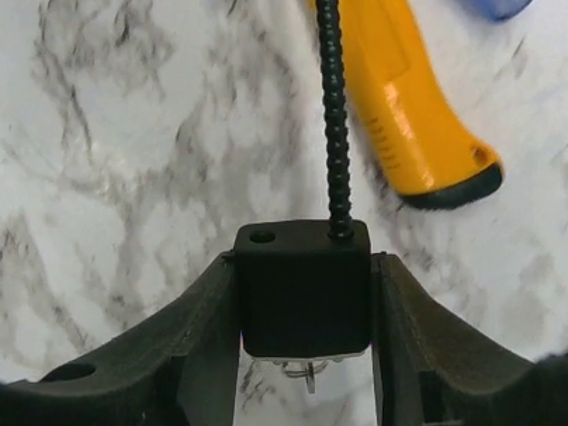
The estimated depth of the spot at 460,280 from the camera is 9 inches.
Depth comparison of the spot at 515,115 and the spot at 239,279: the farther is the spot at 515,115.
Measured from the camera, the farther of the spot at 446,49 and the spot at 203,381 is the spot at 446,49.
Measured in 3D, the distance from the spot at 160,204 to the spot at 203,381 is 5 inches.
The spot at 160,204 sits 8 inches from the camera.
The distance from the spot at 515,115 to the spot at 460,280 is 3 inches.
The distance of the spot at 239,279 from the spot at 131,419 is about 3 inches.
